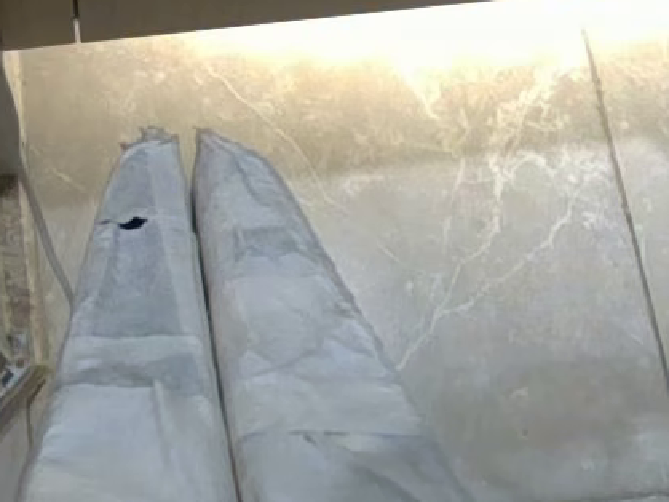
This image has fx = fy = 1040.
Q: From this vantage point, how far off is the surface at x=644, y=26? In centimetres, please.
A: 106.8 centimetres
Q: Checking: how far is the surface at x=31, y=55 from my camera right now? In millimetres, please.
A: 929 millimetres
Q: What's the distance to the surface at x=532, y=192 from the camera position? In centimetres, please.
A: 100.3 centimetres
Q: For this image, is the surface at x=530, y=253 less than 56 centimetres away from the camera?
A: no
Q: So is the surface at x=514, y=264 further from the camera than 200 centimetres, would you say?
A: no
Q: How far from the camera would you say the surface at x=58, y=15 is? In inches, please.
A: 27.3 inches
